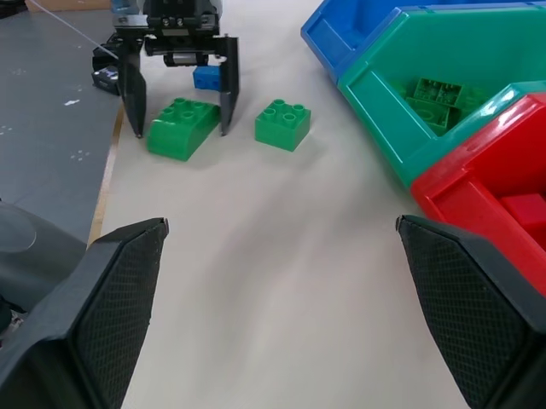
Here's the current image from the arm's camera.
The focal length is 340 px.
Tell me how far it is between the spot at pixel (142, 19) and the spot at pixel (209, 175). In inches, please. about 4.9 in
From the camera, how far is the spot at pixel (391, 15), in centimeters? about 23.7 cm
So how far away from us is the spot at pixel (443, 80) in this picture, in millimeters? about 261 mm
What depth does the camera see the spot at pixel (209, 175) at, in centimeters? about 22.9 cm
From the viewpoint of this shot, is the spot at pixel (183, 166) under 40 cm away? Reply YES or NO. YES
